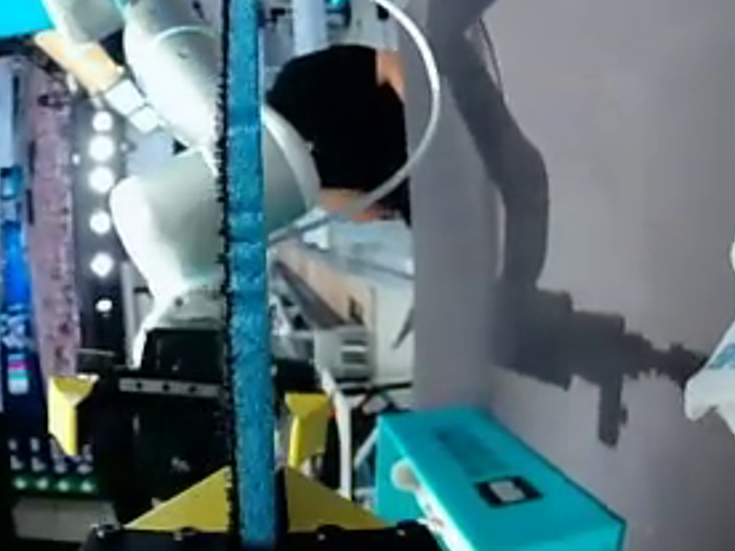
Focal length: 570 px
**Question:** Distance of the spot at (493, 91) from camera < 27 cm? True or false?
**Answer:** false

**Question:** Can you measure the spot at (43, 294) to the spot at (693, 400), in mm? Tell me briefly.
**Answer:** A string stretched from the spot at (43, 294) to the spot at (693, 400) would measure 6771 mm.

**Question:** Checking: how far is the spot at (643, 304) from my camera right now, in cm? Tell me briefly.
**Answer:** The estimated depth of the spot at (643, 304) from the camera is 41.5 cm.

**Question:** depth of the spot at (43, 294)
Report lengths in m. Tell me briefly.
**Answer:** The estimated depth of the spot at (43, 294) from the camera is 5.749 m.

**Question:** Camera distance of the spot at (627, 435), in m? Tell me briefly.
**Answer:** The z-distance from the camera to the spot at (627, 435) is 0.431 m.

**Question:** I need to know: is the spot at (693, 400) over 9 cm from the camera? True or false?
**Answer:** true

